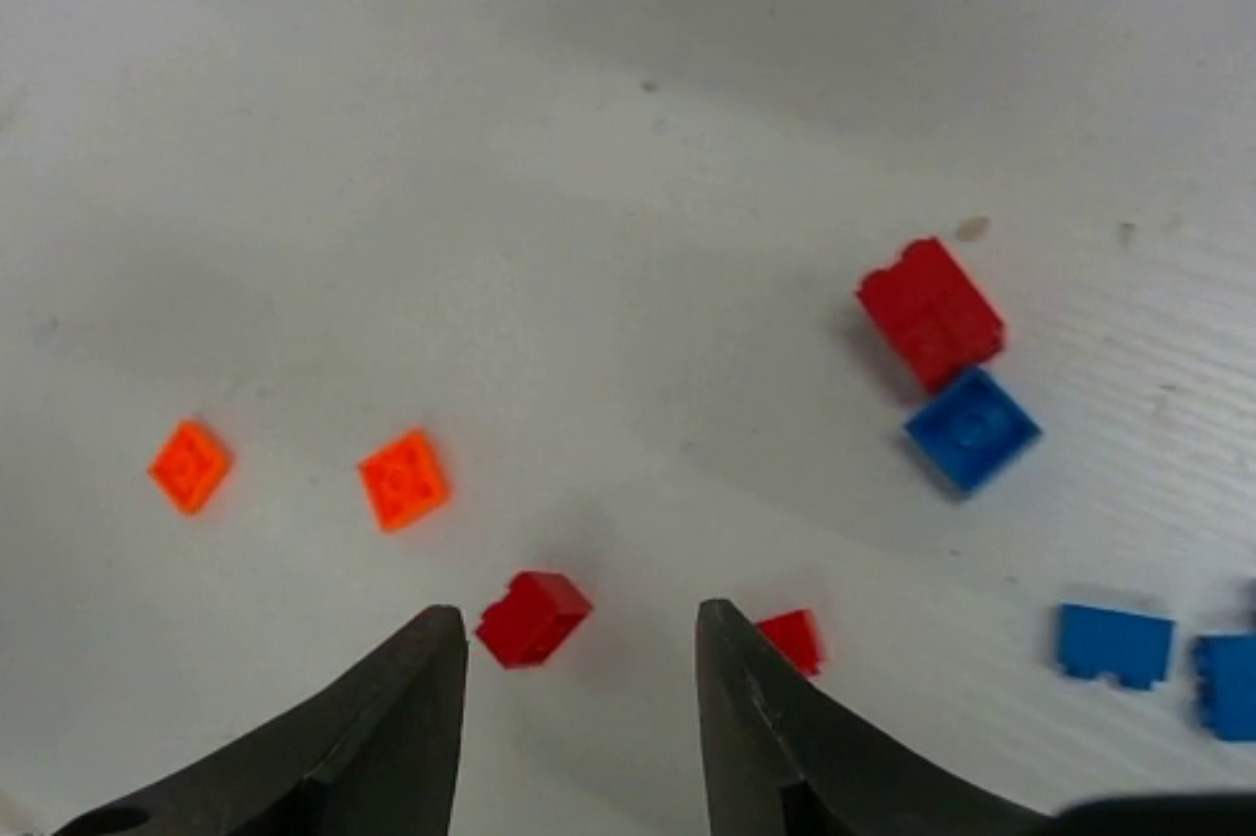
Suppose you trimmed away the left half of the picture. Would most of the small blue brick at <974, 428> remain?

yes

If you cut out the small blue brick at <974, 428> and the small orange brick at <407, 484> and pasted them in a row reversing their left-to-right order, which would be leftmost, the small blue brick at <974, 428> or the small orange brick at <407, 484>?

the small blue brick

